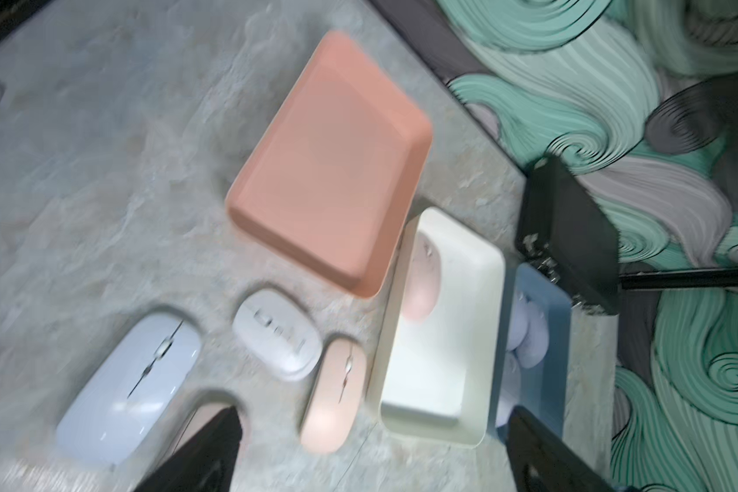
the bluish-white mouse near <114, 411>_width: 56 mm
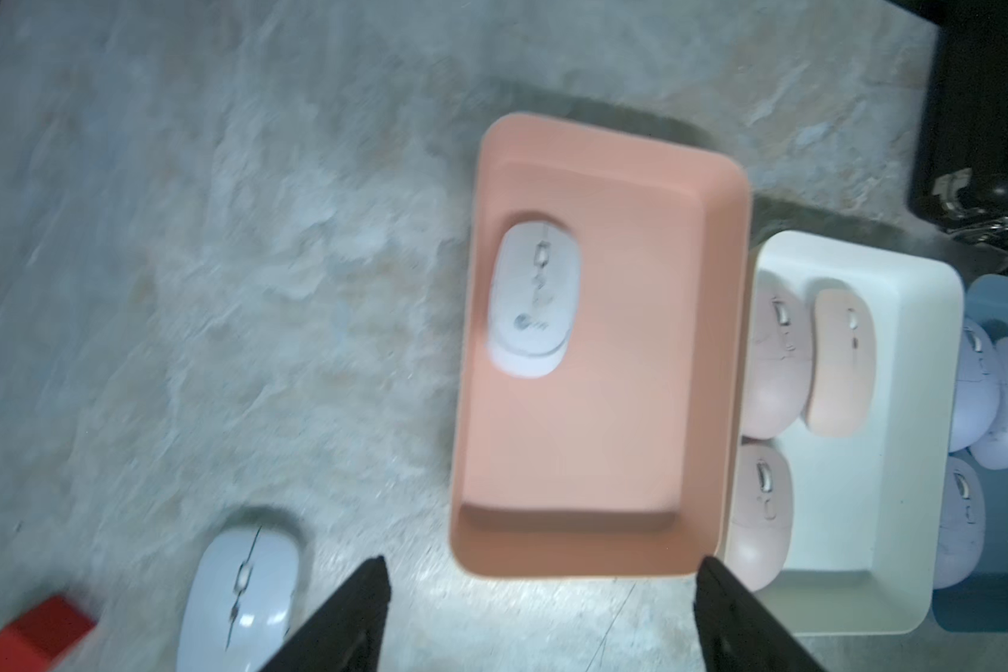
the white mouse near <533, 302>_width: 57 mm
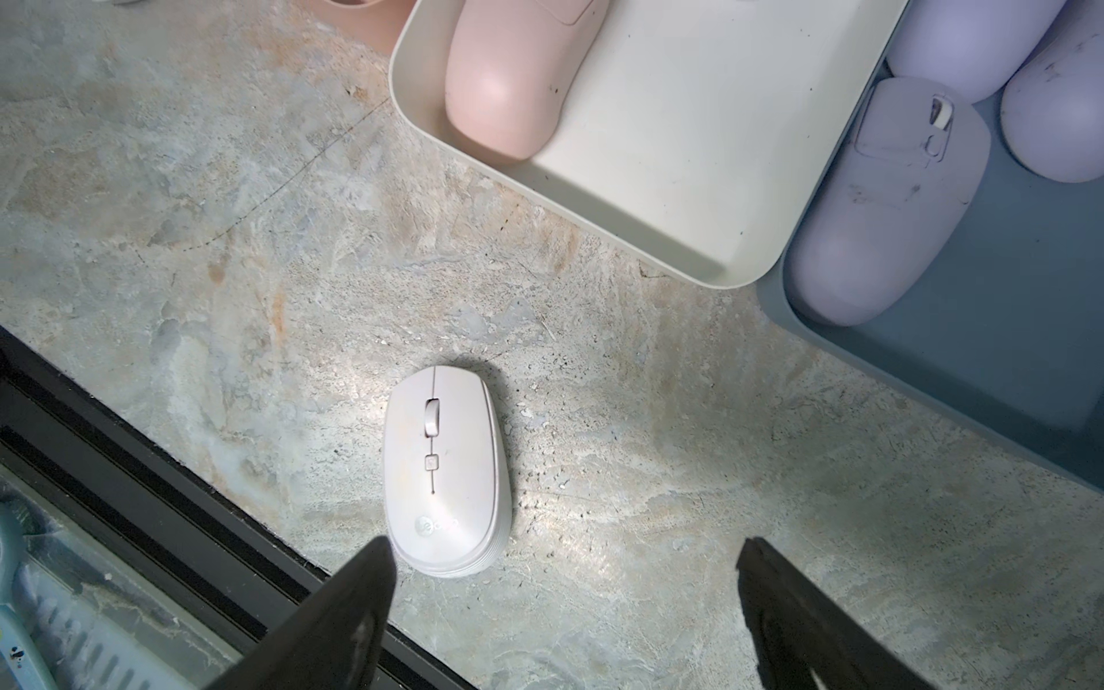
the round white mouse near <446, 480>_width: 59 mm
